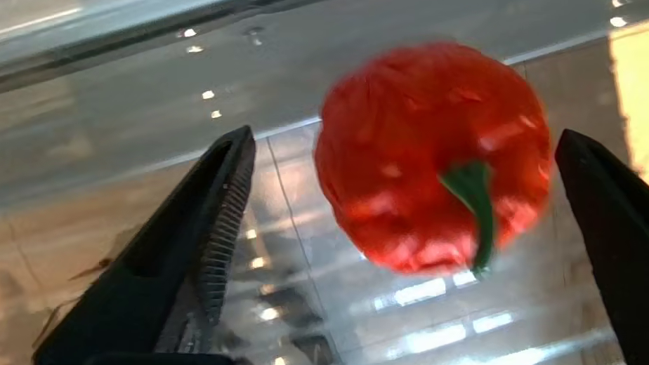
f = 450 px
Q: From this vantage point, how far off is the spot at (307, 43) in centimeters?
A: 23.0 cm.
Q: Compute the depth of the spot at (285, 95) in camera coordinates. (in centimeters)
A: 23.6 cm.
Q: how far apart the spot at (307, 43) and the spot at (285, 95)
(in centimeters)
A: 2.8 cm.
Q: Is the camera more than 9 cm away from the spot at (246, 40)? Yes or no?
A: Yes.
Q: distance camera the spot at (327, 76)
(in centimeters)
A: 23.2 cm.
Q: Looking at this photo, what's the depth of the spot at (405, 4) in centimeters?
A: 22.6 cm.
